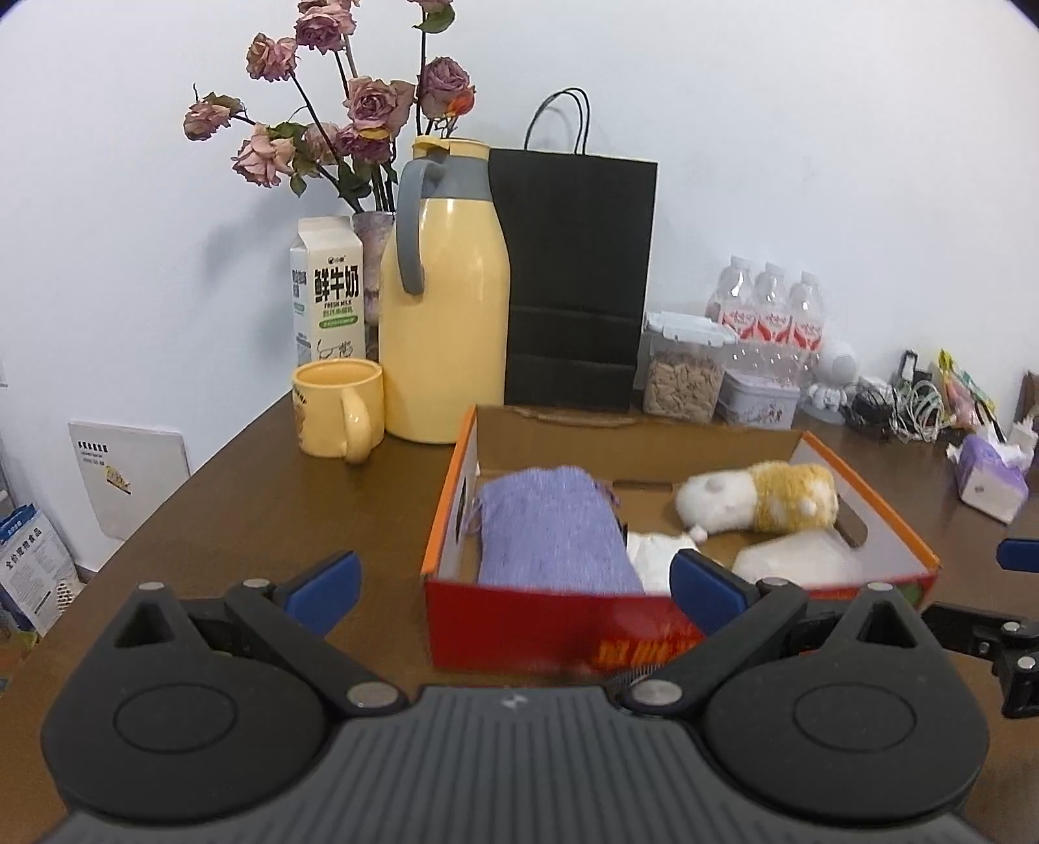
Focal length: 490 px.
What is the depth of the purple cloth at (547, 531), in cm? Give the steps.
Actual size: about 9.5 cm
Edges: (479, 533), (620, 529)
Apparent size = sqrt((620 - 479)^2 + (533 - 529)^2) = 141 px
Depth = focal length * actual size / apparent size = 490 * 9.5 / 141 = 33.0 cm
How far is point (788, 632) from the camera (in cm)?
7.8
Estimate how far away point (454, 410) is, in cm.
49.7
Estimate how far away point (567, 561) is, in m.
0.281
